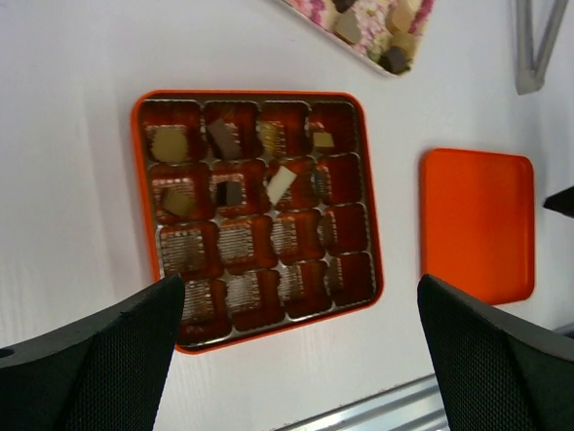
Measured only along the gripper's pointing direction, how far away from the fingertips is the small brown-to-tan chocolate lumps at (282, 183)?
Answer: 6.3 inches.
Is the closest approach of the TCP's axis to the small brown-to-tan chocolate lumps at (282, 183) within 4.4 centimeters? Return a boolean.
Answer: False
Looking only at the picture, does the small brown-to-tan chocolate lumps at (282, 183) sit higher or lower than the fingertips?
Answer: Higher.
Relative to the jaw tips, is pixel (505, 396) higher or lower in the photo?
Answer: Lower.
